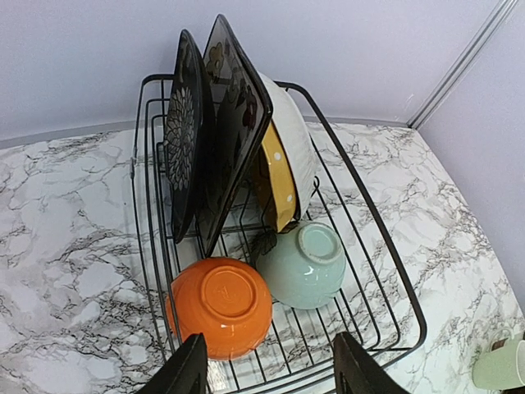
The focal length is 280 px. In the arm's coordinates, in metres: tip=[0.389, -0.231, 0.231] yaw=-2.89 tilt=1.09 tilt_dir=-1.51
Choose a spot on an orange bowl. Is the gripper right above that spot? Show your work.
Orange bowl: at (223, 299)
Where the gripper would land: (205, 367)
Offset right in the image ≈ 0.006 m
Offset up in the image ≈ 0.063 m
Image right, in the arm's axes = (cos(yaw), sin(yaw)) = (cos(-2.89), sin(-2.89)) = (-0.969, -0.249)
Image up, in the arm's axes = (-sin(yaw), cos(yaw)) = (0.249, -0.969)
Move = offset right × image right + offset up × image up = 0.006 × (-0.969, -0.249) + 0.063 × (0.249, -0.969) = (0.010, -0.063) m
Target = tip + move = (0.389, -0.231) + (0.010, -0.063) = (0.399, -0.294) m
Length of the move = √(0.010² + (-0.063)²) = 0.064 m
Lined up (within 0.02 m)? 0.064 ≥ 0.02, so no
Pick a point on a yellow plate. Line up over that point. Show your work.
Yellow plate: at (276, 193)
Where the gripper would land: (205, 367)
Offset right in the image ≈ 0.038 m
Offset up in the image ≈ 0.147 m
Image right, in the arm's axes = (cos(yaw), sin(yaw)) = (cos(-2.89), sin(-2.89)) = (-0.969, -0.249)
Image up, in the arm's axes = (-sin(yaw), cos(yaw)) = (0.249, -0.969)
Move = offset right × image right + offset up × image up = 0.038 × (-0.969, -0.249) + 0.147 × (0.249, -0.969) = (0.000, -0.152) m
Target = tip + move = (0.389, -0.231) + (0.000, -0.152) = (0.389, -0.383) m
Length of the move = √(0.000² + (-0.152)²) = 0.152 m
Lined up before moving (within 0.02 m)? 0.152 ≥ 0.02, so no
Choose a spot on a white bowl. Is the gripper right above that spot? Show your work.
White bowl: at (287, 118)
Where the gripper would land: (205, 367)
Offset right in the image ≈ 0.034 m
Offset up in the image ≈ 0.201 m
Image right, in the arm's axes = (cos(yaw), sin(yaw)) = (cos(-2.89), sin(-2.89)) = (-0.969, -0.249)
Image up, in the arm's axes = (-sin(yaw), cos(yaw)) = (0.249, -0.969)
Move = offset right × image right + offset up × image up = 0.034 × (-0.969, -0.249) + 0.201 × (0.249, -0.969) = (0.017, -0.203) m
Target = tip + move = (0.389, -0.231) + (0.017, -0.203) = (0.406, -0.434) m
Length of the move = √(0.017² + (-0.203)²) = 0.204 m
Lined up (within 0.02 m)? 0.204 ≥ 0.02, so no
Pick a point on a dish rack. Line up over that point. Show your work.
Dish rack: at (376, 307)
Where the gripper would land: (205, 367)
Offset right in the image ≈ 0.242 m
Offset up in the image ≈ 0.082 m
Image right, in the arm's axes = (cos(yaw), sin(yaw)) = (cos(-2.89), sin(-2.89)) = (-0.969, -0.249)
Image up, in the arm's axes = (-sin(yaw), cos(yaw)) = (0.249, -0.969)
Move = offset right × image right + offset up × image up = 0.242 × (-0.969, -0.249) + 0.082 × (0.249, -0.969) = (-0.214, -0.140) m
Target = tip + move = (0.389, -0.231) + (-0.214, -0.140) = (0.175, -0.371) m
Length of the move = √((-0.214)² + (-0.140)²) = 0.256 m
Lined up before moving (within 0.02 m)? 0.256 ≥ 0.02, so no
